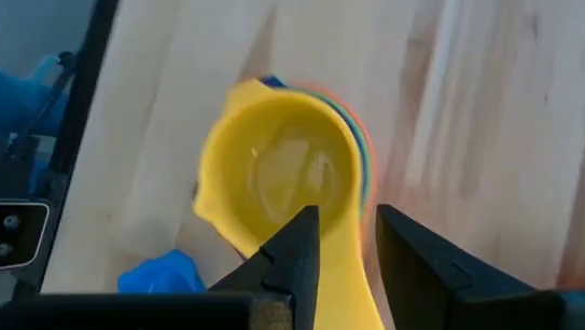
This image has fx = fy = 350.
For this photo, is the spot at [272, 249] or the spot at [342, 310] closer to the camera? Closer: the spot at [272, 249]
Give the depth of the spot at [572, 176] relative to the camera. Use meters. 0.173 m.
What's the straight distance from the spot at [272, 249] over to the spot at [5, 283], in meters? About 0.290 m apart.
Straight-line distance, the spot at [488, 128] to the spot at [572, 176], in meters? About 0.049 m.
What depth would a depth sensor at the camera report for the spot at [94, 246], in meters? About 0.254 m.
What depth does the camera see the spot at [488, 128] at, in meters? Its depth is about 0.187 m.
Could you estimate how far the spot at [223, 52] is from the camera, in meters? The spot at [223, 52] sits about 0.239 m away.
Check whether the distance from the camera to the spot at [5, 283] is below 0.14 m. No
